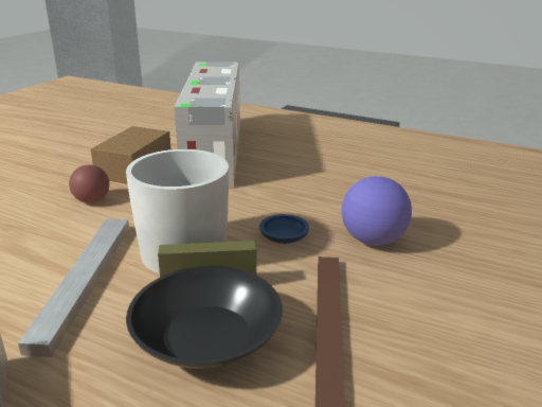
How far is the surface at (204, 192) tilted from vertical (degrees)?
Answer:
1
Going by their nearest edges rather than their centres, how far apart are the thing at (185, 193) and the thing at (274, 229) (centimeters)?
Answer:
4
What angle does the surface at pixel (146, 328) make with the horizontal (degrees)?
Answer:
44
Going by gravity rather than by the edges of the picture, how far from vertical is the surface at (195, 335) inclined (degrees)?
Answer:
90
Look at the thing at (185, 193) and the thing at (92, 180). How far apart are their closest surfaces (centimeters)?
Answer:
10
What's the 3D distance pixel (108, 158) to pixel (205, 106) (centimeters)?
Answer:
14
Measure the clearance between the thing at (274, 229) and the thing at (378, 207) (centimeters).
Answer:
3
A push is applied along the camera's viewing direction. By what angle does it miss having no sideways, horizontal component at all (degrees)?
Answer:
63
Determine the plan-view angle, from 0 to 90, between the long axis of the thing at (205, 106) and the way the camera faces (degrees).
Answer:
1
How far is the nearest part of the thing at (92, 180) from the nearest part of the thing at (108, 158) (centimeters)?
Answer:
3
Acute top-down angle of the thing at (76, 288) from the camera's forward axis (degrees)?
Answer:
4
